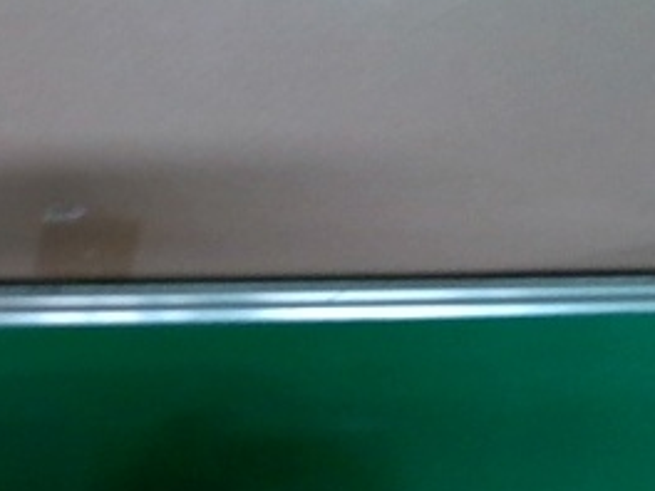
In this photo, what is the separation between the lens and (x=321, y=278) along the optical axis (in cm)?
30.0

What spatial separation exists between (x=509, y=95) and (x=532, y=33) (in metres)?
0.019

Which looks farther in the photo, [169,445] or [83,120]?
[83,120]

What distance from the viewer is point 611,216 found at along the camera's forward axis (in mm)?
311

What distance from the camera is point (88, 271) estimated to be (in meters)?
0.288

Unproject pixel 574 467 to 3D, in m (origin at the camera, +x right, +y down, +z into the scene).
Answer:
(0.058, 0.053, 0.247)

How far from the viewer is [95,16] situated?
27.2 cm

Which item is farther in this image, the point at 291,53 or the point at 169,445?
the point at 291,53

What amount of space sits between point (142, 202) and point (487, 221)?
105 millimetres

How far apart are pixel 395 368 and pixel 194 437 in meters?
0.050

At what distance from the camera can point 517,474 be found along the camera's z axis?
0.803 ft

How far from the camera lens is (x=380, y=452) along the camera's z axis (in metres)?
0.238

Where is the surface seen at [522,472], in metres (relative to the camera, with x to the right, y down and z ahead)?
(0.045, 0.054, 0.245)

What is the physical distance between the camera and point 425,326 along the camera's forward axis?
0.766 ft

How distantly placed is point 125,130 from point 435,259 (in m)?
0.102

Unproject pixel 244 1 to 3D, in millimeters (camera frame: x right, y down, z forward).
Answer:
(-24, -72, 279)

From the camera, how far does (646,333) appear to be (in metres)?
0.243

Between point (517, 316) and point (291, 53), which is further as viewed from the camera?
point (291, 53)

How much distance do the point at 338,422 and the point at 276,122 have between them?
0.097 metres

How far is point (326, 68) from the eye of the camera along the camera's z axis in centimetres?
28.7
